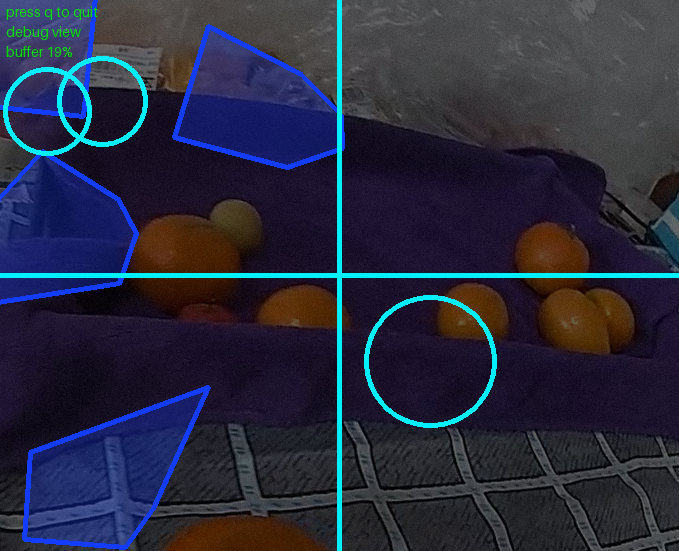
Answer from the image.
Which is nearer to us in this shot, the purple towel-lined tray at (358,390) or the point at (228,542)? point at (228,542)
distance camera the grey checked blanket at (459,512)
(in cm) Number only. 20.1
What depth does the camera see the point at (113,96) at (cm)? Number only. 31.4
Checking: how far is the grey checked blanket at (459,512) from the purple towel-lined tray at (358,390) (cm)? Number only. 5.5
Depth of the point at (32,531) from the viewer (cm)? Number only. 14.4
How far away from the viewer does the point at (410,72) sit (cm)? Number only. 41.3
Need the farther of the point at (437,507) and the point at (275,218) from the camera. point at (275,218)
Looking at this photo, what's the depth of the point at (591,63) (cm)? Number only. 40.5
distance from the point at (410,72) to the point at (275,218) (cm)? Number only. 17.3
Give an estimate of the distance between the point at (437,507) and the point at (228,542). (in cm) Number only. 11.9
